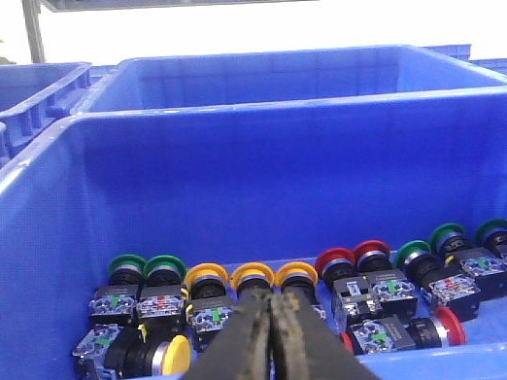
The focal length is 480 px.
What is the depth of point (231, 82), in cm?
72.3
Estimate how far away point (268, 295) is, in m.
0.116
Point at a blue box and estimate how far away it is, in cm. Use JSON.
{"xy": [230, 185], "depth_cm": 43.7}
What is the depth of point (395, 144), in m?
0.437
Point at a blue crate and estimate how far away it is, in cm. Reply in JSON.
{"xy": [208, 80], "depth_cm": 71.9}
